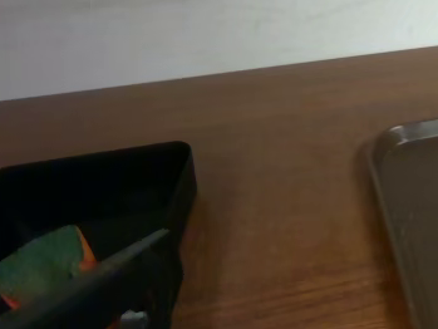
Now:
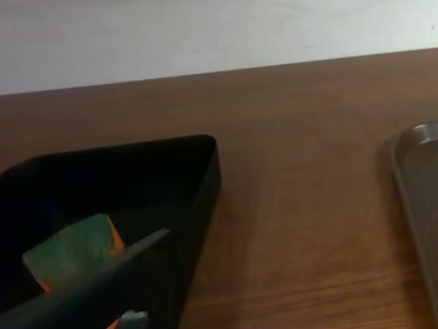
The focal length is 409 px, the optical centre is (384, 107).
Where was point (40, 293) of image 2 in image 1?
[9, 309]
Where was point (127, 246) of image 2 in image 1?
[99, 257]
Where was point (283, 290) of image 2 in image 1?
[259, 296]
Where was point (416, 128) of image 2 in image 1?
[392, 130]
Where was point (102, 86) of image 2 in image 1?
[74, 93]
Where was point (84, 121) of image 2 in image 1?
[55, 130]
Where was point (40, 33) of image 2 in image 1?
[6, 40]
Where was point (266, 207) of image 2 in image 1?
[243, 213]
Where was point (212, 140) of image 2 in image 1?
[186, 146]
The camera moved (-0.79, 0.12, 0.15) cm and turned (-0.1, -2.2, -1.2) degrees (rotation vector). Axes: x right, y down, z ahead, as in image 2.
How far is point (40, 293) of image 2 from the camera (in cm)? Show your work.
In image 1: (9, 309)
Lens distortion: too large to triangulate
Depth ~ 29.1 cm
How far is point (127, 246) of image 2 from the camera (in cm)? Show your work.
In image 1: (99, 257)
Lens distortion: small
Without the rotation = (99, 257) rotated by (0.1, 2.2, 1.2) degrees = (119, 247)
Shift in x = 119 - 127 = -8 px, too small to triangulate
Depth ~ 32.6 cm
